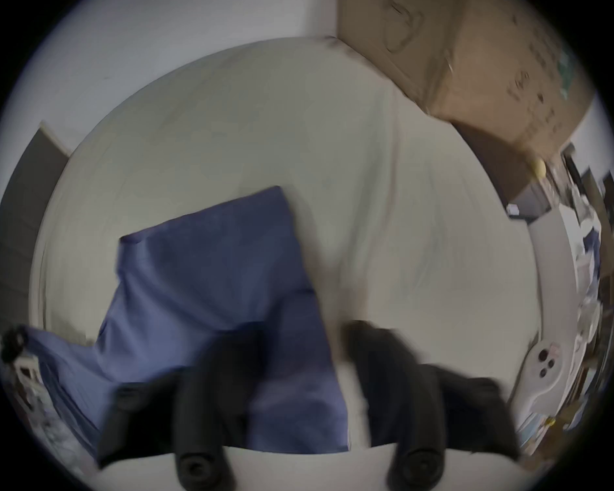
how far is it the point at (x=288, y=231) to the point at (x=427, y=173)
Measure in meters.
Roughly 0.133m in a straight line.
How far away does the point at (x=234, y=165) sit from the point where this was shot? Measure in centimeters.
Depth: 13.6cm.
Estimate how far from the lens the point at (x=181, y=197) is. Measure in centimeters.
That's 12.7cm.
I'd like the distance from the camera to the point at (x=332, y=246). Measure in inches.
It's about 4.5in away.
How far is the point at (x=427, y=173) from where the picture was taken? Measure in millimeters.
136mm from the camera.
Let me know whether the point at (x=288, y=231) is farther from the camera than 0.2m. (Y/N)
N
